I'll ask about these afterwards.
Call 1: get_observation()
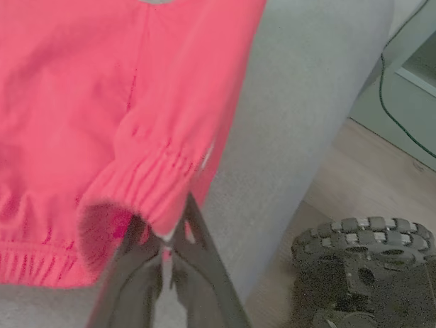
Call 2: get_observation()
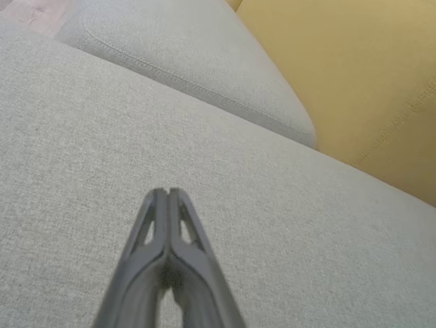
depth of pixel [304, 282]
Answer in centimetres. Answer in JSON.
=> {"value_cm": 27.7}
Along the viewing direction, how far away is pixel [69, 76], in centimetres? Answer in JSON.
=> {"value_cm": 33.1}
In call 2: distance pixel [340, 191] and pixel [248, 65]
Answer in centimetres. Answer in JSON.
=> {"value_cm": 42.6}
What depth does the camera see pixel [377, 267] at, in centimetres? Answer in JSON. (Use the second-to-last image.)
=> {"value_cm": 50.3}
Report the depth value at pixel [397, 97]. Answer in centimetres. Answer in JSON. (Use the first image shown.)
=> {"value_cm": 85.9}
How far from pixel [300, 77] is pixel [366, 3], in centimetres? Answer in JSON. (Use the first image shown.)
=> {"value_cm": 22.8}
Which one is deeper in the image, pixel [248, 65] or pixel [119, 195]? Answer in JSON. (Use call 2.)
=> {"value": "pixel [248, 65]"}
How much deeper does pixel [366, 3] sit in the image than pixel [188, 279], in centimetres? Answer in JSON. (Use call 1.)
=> {"value_cm": 42.0}
